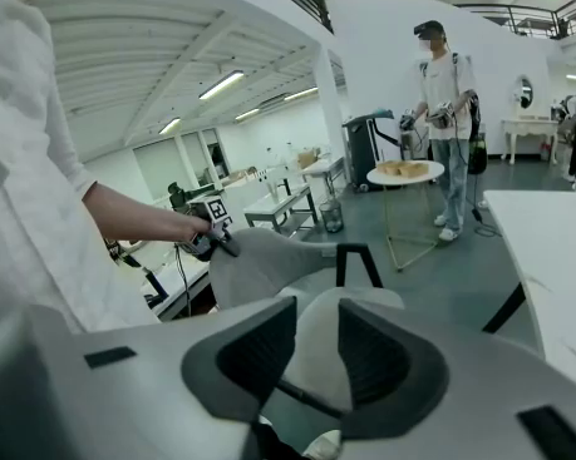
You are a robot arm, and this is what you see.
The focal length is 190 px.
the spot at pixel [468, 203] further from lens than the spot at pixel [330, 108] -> No.
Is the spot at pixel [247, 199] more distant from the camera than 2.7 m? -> Yes.
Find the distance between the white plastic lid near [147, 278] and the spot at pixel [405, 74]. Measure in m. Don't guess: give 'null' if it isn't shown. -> null
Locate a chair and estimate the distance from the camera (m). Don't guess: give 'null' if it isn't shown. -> [275, 261], 0.67 m
